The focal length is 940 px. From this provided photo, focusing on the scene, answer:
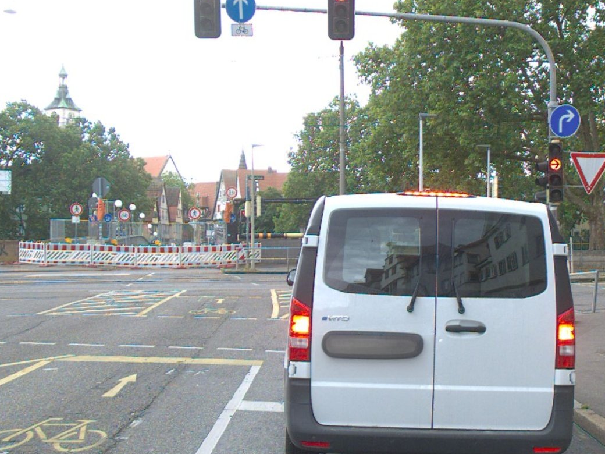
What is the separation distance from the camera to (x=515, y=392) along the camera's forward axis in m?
5.57

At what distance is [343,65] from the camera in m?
46.4

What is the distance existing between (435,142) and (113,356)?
36669mm

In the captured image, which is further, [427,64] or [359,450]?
[427,64]

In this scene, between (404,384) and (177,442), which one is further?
(177,442)

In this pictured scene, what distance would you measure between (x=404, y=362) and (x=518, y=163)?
146 feet

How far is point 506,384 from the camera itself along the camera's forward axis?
18.4ft

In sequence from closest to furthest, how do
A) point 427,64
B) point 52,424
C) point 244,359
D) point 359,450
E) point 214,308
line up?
1. point 359,450
2. point 52,424
3. point 244,359
4. point 214,308
5. point 427,64

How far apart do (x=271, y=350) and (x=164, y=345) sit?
1.56 meters

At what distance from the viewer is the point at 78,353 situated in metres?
12.9

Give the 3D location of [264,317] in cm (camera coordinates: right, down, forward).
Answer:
(-74, 173, 1896)

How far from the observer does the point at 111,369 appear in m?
11.6

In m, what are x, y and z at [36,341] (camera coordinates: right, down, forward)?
(-3.92, 1.62, 14.24)

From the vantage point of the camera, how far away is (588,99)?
4261 centimetres

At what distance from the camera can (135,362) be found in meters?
12.2

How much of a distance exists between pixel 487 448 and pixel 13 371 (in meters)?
7.41

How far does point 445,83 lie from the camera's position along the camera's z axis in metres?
42.3

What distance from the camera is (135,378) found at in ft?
35.5

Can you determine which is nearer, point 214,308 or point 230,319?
point 230,319

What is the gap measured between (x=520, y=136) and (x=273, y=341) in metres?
38.1

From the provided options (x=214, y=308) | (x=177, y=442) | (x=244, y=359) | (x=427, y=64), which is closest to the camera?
(x=177, y=442)

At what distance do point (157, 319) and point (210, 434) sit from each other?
1030 cm

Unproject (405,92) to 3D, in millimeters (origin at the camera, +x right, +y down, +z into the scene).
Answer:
(4852, -6001, 44052)
